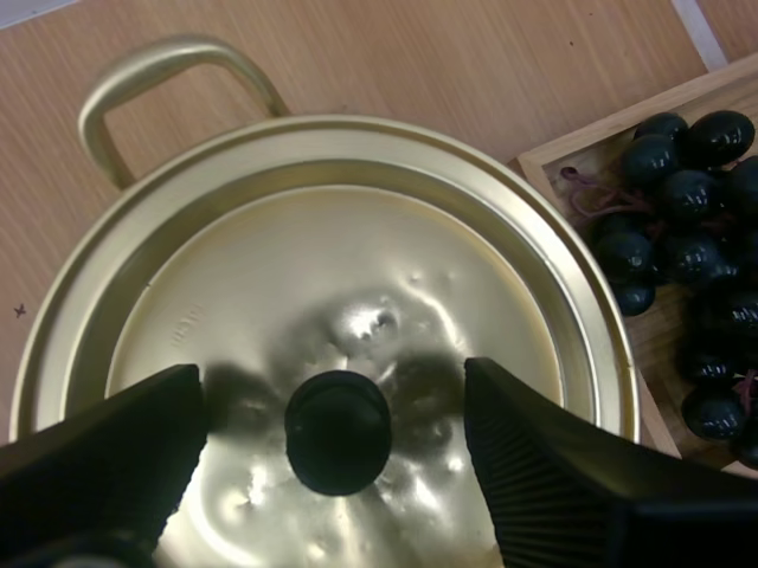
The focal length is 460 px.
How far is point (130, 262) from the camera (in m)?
0.122
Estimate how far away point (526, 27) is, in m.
0.223
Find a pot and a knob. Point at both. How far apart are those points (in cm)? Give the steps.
Pot: at (167, 65), depth ≈ 11.5 cm
Knob: at (340, 432), depth ≈ 10.0 cm
Gap in the image plane ≈ 9.8 cm
Depth gap = 11.5 − 10.0 = 1.5 cm
Straight-line distance = √(gap in the image plane² + depth gap²) = √(9.8² + 1.5²) = 9.9 cm
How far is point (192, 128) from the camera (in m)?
0.204
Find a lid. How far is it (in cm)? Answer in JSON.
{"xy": [357, 262], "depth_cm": 13.1}
